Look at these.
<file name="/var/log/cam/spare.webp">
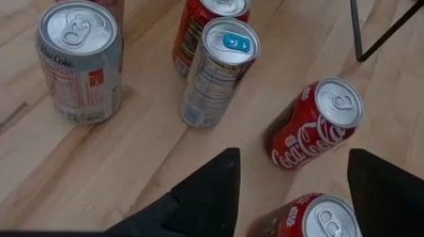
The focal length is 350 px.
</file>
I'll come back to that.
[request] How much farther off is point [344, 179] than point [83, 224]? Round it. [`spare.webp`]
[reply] 8 centimeters
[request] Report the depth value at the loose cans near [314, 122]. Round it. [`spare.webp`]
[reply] 32 centimeters
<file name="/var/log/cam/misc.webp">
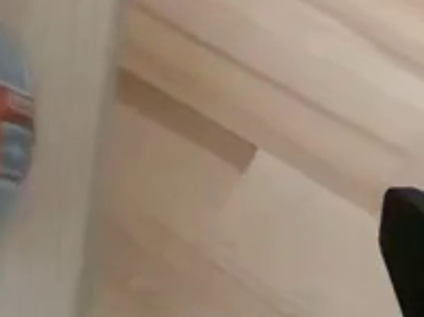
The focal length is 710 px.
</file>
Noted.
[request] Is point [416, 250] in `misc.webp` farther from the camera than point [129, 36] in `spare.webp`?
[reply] no
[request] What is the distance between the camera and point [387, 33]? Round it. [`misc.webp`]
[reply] 30 centimeters
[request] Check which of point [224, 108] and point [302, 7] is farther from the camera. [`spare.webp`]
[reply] point [302, 7]
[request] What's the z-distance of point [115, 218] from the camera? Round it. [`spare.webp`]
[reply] 35 centimeters
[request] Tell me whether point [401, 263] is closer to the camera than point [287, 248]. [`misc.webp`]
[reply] yes
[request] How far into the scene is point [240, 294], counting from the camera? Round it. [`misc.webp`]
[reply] 30 centimeters
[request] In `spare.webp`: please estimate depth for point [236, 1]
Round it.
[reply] 34 centimeters
